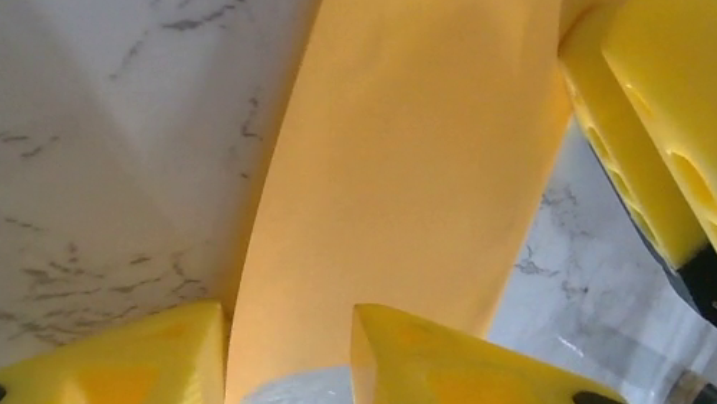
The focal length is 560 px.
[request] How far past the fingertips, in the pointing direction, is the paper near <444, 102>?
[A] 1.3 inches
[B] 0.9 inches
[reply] A
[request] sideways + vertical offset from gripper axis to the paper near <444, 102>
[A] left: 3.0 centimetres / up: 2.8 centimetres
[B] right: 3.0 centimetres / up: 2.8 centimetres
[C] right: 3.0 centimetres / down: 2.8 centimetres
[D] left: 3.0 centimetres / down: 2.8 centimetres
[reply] B
